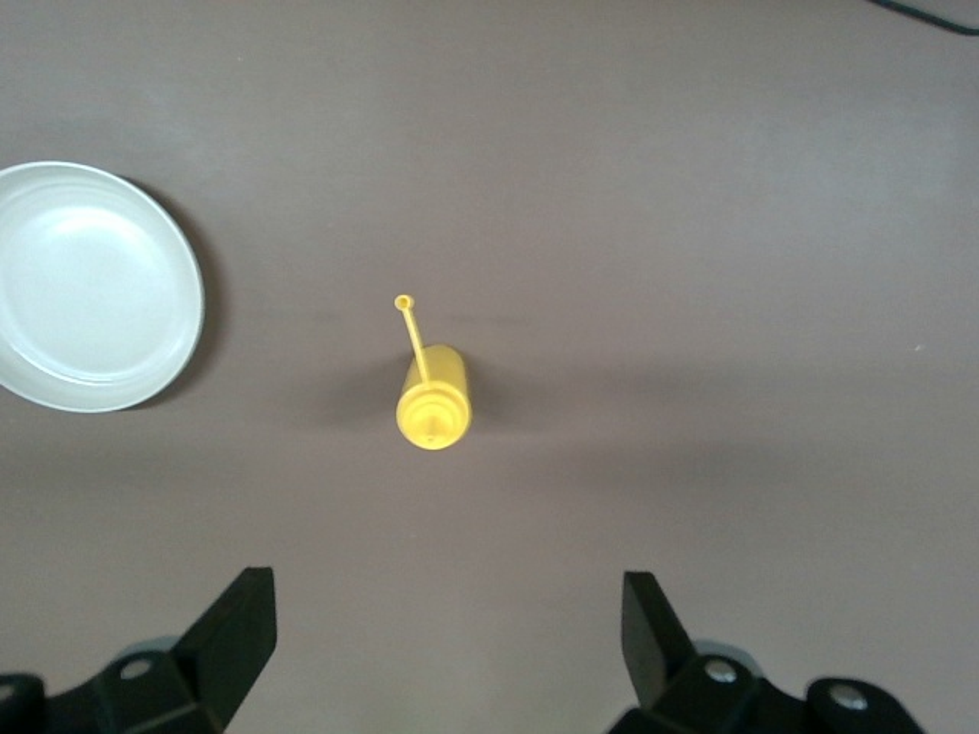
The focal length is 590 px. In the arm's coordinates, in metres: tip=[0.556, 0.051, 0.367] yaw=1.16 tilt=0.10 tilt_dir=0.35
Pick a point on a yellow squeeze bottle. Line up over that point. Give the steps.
Yellow squeeze bottle: pixel (433, 405)
Spot straight below the gripper: (449, 399)
Error right in the picture ≈ -0.011 m
Error up in the picture ≈ -0.003 m
Picture right, in the arm's axes = (cos(yaw), sin(yaw)) = (cos(1.16), sin(1.16)) = (0.399, 0.917)
Picture up, in the arm's axes = (-sin(yaw), cos(yaw)) = (-0.917, 0.399)
Move = error right × picture right + error up × picture up = -0.011 × (0.399, 0.917) + (-0.003) × (-0.917, 0.399) = (-0.002, -0.011) m
Goal = tip + move = (0.556, 0.051) + (-0.002, -0.011) = (0.554, 0.040) m
Length of the move = √((-0.002)² + (-0.011)²) = 0.011 m
Lined up before the move (within 0.02 m)? 0.011 < 0.02, so yes
